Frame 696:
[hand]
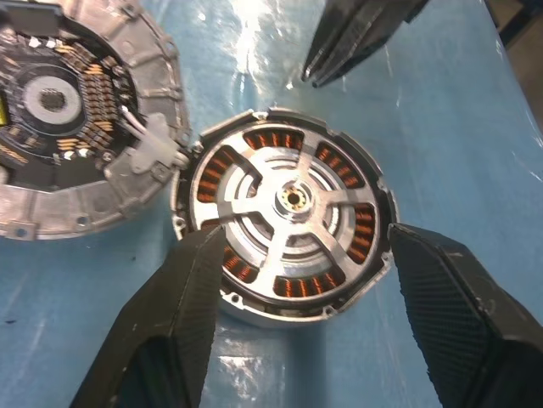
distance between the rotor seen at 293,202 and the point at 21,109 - 10 cm
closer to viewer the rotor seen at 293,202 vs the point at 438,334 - The point at 438,334
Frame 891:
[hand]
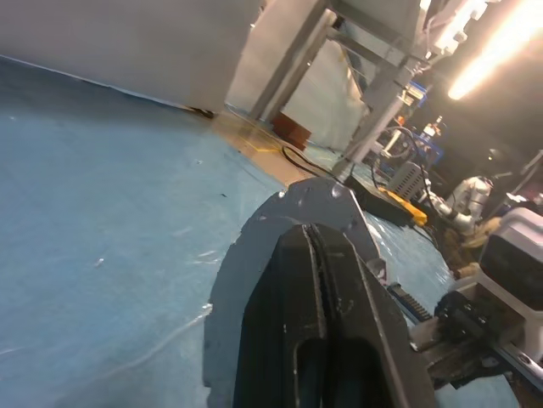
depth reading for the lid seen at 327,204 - 12 cm
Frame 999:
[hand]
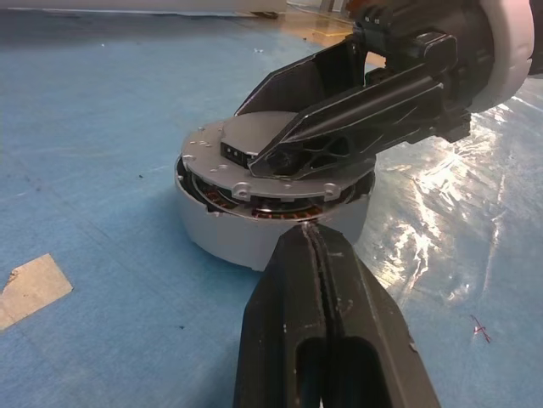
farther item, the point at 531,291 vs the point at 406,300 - The point at 531,291
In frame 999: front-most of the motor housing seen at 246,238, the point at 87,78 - The motor housing seen at 246,238
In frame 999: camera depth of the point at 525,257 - 20 cm
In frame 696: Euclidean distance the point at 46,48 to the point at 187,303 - 10 cm
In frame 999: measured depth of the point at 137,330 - 12 cm
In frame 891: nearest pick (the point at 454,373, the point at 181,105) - The point at 454,373
